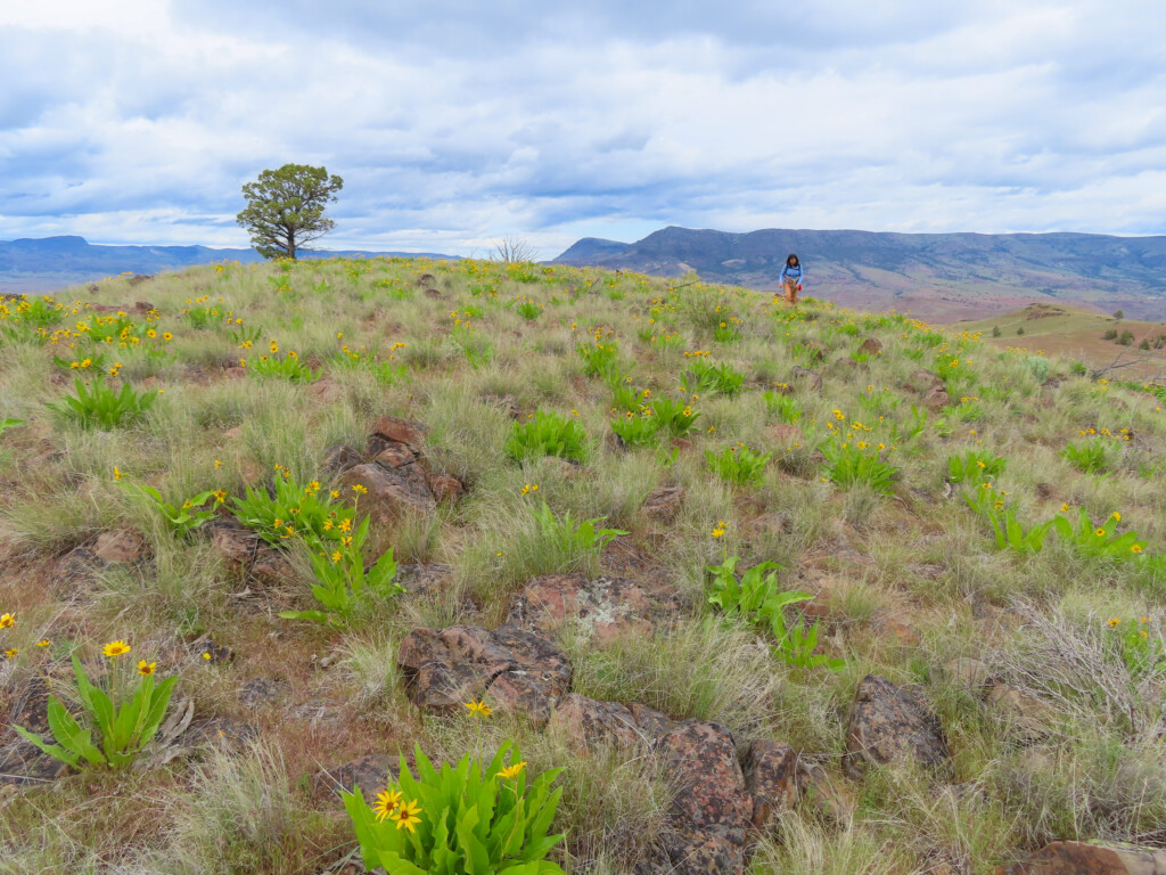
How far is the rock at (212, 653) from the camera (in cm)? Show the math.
Endpoints: (190, 643), (232, 661)
Real span ≈ 19.4 cm
Span in the image = √((232 - 190)² + (661 - 643)²) = 46 px
Focal length ≈ 560 px
Depth = focal length × real span / span in the image = 560 × 19.4 / 46 = 236.2 cm
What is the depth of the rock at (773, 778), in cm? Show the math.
Endpoints: (763, 739), (761, 828)
Real span ≈ 31.5 cm
Span in the image = √((763 - 761)² + (828 - 739)²) = 89 px
Depth = focal length × real span / span in the image = 560 × 31.5 / 89 = 198.2 cm
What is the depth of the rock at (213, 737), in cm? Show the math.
Endpoints: (179, 740), (257, 731)
Real span ≈ 27.9 cm
Span in the image = √((257 - 179)² + (740 - 731)²) = 79 px
Depth = focal length × real span / span in the image = 560 × 27.9 / 79 = 197.8 cm
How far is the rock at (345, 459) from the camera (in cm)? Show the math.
Endpoints: (323, 460), (363, 459)
Real span ≈ 27.9 cm
Span in the image = √((363 - 323)² + (460 - 459)²) = 40 px
Depth = focal length × real span / span in the image = 560 × 27.9 / 40 = 390.6 cm
